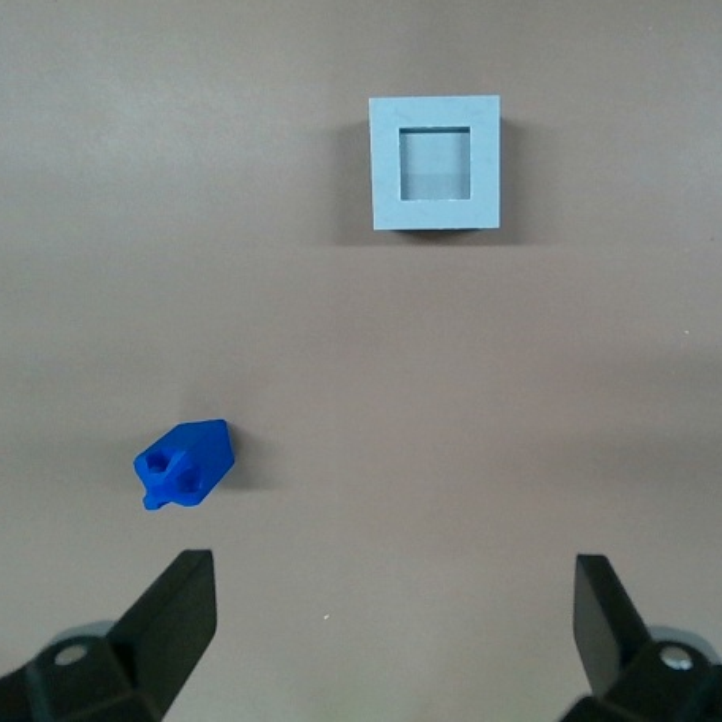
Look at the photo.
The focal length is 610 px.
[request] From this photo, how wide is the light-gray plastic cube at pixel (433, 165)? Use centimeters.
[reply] 9.0 centimeters
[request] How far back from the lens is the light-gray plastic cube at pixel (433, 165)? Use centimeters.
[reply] 43.8 centimeters
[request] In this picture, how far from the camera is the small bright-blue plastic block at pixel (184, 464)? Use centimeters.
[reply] 47.6 centimeters
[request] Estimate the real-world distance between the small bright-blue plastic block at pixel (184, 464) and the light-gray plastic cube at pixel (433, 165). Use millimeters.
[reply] 299 millimeters
